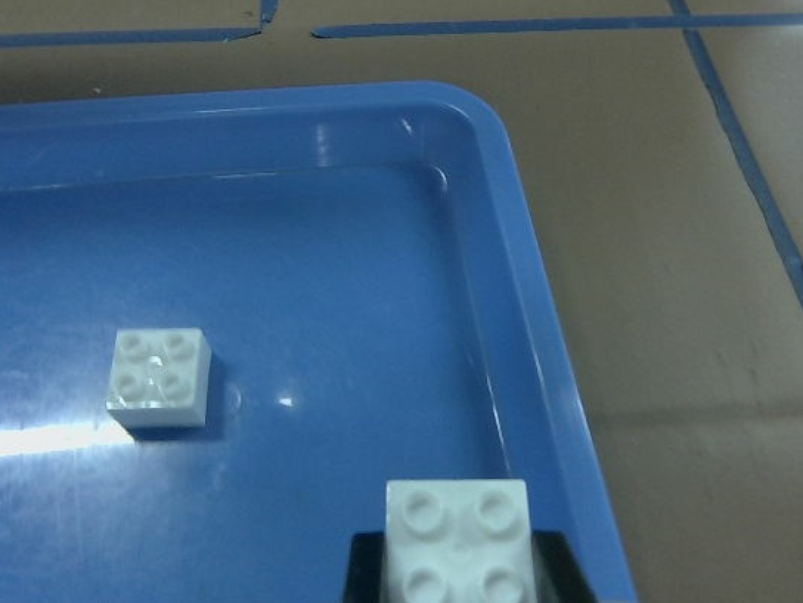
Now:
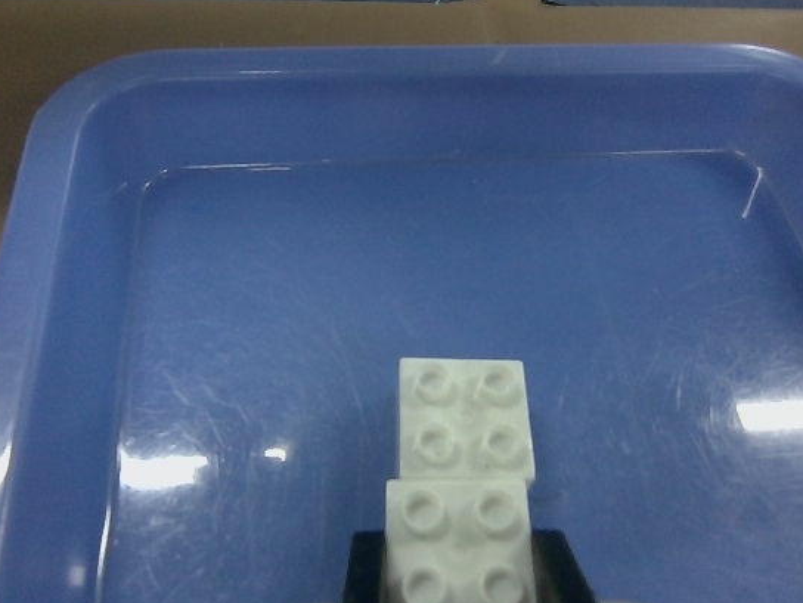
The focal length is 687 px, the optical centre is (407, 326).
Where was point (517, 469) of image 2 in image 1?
[184, 396]
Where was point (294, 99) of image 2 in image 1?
[77, 140]
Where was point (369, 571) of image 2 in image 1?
on the gripper
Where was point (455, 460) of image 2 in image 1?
[145, 391]
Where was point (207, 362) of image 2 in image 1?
[10, 332]
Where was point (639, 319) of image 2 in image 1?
[322, 293]
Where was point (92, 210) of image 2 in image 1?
out of view
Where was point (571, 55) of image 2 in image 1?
[285, 97]
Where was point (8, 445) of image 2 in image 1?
out of view
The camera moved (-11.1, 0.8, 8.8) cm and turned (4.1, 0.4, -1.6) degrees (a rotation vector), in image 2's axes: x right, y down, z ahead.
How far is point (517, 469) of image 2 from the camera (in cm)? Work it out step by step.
In image 1: (184, 396)
Lens distortion: small
Corrected for the turn = (184, 396) rotated by (-4.1, -0.4, 1.6) degrees = (174, 440)
Disparity in x = 174 − 517 = -343 px
Pixels from centre = 174 − 407 = -233 px
Depth = (focal length × move right − pixels from centre × move ahead) ÷ disparity = (687 × (-11.1) − (-233) × 8.8) ÷ (-343) = (-7625.7 − (-2050.4)) ÷ (-343) = -5575.3 ÷ (-343) = 16.3 cm
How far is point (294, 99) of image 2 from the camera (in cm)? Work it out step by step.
In image 1: (77, 140)
Lens distortion: small
Corrected for the turn = (77, 140) rotated by (-4.1, -0.4, 1.6) degrees = (81, 182)
Disparity in x = 81 − 294 = -213 px
Pixels from centre = 81 − 407 = -326 px
Depth = (focal length × move right − pixels from centre × move ahead) ÷ disparity = (687 × (-11.1) − (-326) × 8.8) ÷ (-213) = (-7625.7 − (-2868.8)) ÷ (-213) = -4756.9 ÷ (-213) = 22.3 cm
